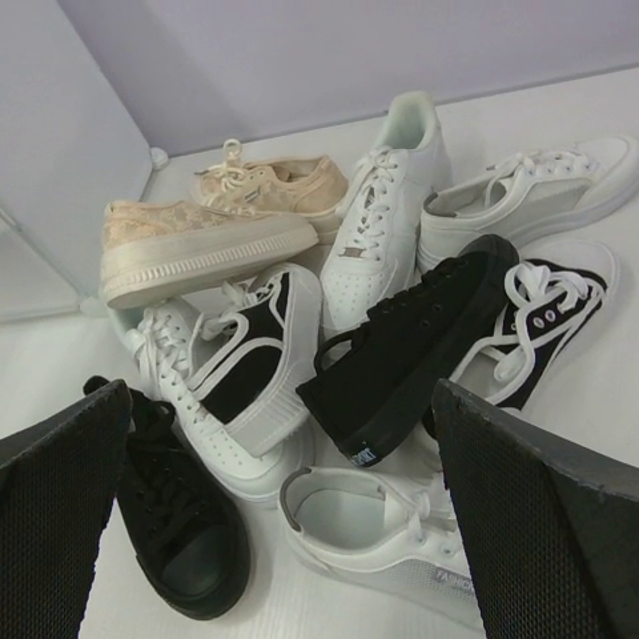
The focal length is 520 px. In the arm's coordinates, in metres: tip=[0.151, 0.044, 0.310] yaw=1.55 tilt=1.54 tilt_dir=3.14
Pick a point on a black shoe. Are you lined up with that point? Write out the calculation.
Black shoe: at (183, 522)
Spot straight below the gripper: (411, 575)
Gap right in the picture ~ -0.173 m
Gap up in the picture ~ 0.053 m
Picture right, in the arm's axes = (cos(yaw), sin(yaw)) = (cos(1.55), sin(1.55)) = (0.021, 1.000)
Picture up, in the arm's axes = (-sin(yaw), cos(yaw)) = (-1.000, 0.021)
Move = gap right * picture right + gap up * picture up = -0.173 * (0.021, 1.000) + 0.053 * (-1.000, 0.021) = (-0.057, -0.172) m
Goal = tip + move = (0.151, 0.044) + (-0.057, -0.172) = (0.094, -0.128) m
Length of the move = sqrt((-0.057)**2 + (-0.172)**2) = 0.181 m
Lined up (within 0.02 m)? 0.181 >= 0.02, so no
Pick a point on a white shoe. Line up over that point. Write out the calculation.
White shoe: at (537, 193)
Spot straight below the gripper: (411, 575)
Gap right in the picture ~ 0.163 m
Gap up in the picture ~ 0.305 m
Picture right, in the arm's axes = (cos(yaw), sin(yaw)) = (cos(1.55), sin(1.55)) = (0.021, 1.000)
Picture up, in the arm's axes = (-sin(yaw), cos(yaw)) = (-1.000, 0.021)
Move = gap right * picture right + gap up * picture up = 0.163 * (0.021, 1.000) + 0.305 * (-1.000, 0.021) = (-0.302, 0.169) m
Goal = tip + move = (0.151, 0.044) + (-0.302, 0.169) = (-0.151, 0.213) m
Length of the move = sqrt((-0.302)**2 + 0.169**2) = 0.346 m
Already lined up (within 0.02 m)? 0.346 >= 0.02, so no
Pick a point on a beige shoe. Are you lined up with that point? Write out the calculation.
Beige shoe: at (183, 246)
Spot straight below the gripper: (411, 575)
Gap right in the picture ~ -0.142 m
Gap up in the picture ~ 0.253 m
Picture right, in the arm's axes = (cos(yaw), sin(yaw)) = (cos(1.55), sin(1.55)) = (0.021, 1.000)
Picture up, in the arm's axes = (-sin(yaw), cos(yaw)) = (-1.000, 0.021)
Move = gap right * picture right + gap up * picture up = -0.142 * (0.021, 1.000) + 0.253 * (-1.000, 0.021) = (-0.256, -0.137) m
Goal = tip + move = (0.151, 0.044) + (-0.256, -0.137) = (-0.105, -0.093) m
Length of the move = sqrt((-0.256)**2 + (-0.137)**2) = 0.290 m
Lined up (within 0.02 m)? 0.290 >= 0.02, so no
